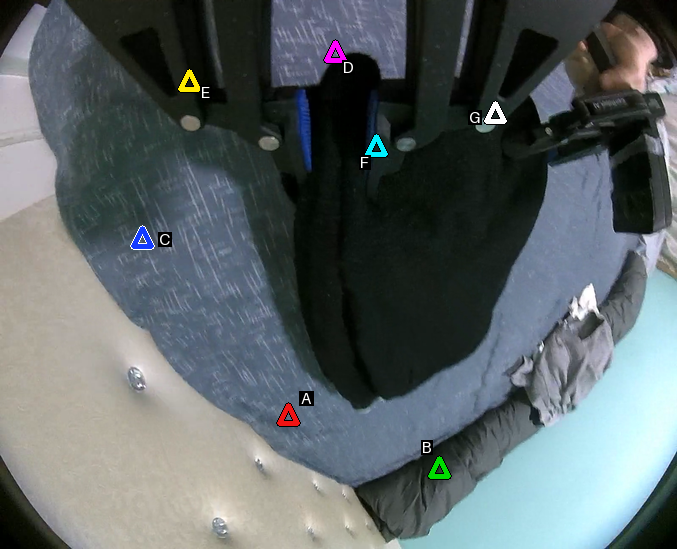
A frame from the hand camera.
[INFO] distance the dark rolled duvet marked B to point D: 857 millimeters
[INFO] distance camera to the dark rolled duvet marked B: 503 millimeters
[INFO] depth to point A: 262 millimeters
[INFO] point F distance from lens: 79 millimeters
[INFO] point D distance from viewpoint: 130 millimeters
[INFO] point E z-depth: 47 millimeters
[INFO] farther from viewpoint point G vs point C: point C
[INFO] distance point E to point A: 315 millimeters
